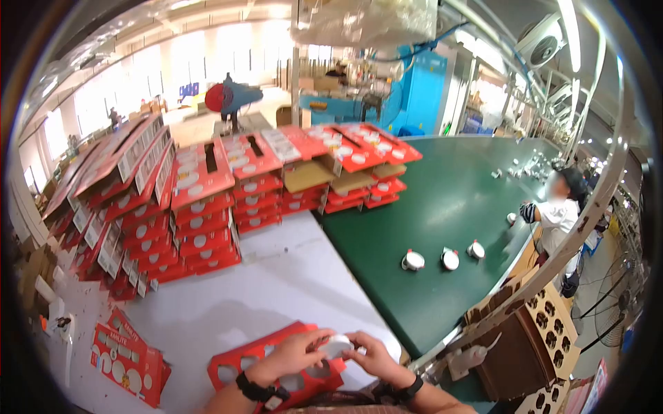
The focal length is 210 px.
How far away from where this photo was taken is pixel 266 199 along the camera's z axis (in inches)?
30.24

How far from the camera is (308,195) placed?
2.953 ft

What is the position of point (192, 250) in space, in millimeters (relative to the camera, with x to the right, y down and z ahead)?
(-457, 122, 577)

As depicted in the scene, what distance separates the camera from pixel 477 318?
19.37 inches

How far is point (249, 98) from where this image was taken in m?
1.32

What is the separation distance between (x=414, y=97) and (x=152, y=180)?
3.71 meters

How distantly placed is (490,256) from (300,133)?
3.437 feet

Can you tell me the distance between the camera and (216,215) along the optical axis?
0.56m

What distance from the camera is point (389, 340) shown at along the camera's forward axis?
53.1 cm

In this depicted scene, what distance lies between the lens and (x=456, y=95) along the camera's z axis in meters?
3.37

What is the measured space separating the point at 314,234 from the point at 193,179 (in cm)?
50.8

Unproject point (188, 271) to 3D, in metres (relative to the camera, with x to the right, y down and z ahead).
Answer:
(-0.500, 0.201, 0.593)

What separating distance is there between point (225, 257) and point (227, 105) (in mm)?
1212

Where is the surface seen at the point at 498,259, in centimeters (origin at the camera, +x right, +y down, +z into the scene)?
(80.9, 22.4, 78.3)

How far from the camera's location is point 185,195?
0.44m

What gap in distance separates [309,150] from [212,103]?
1.08 metres

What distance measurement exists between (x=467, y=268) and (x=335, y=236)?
0.58m

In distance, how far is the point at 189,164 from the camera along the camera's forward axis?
0.54 metres
